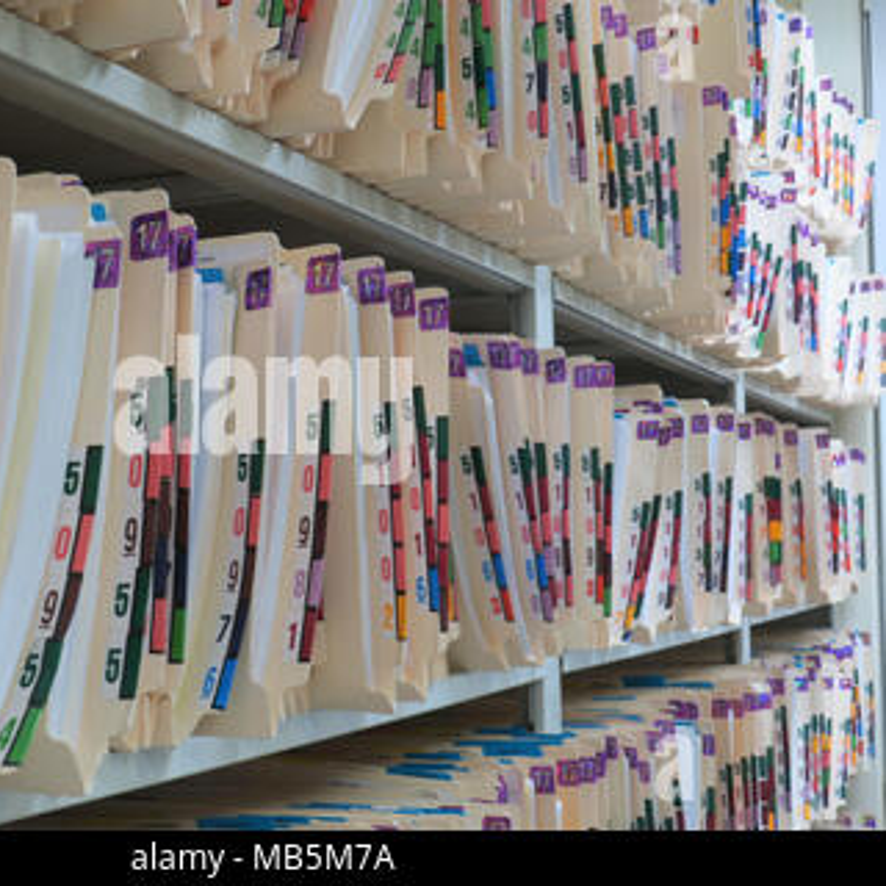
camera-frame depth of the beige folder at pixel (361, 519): 118.0 cm
